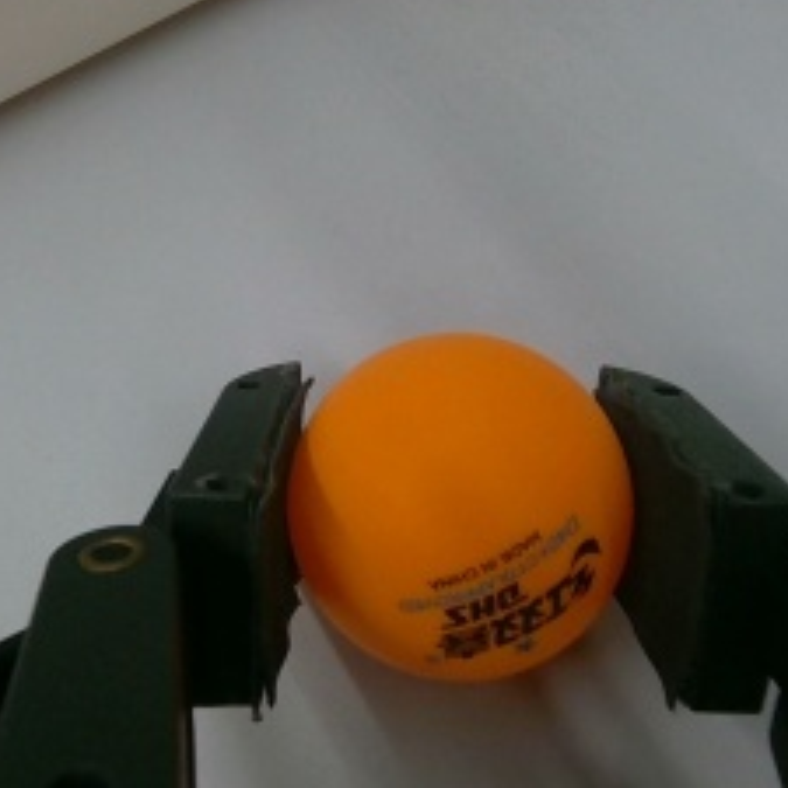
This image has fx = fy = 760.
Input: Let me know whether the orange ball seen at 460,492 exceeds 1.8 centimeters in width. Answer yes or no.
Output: Yes
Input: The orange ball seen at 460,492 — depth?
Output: Roughly 6.1 centimeters.
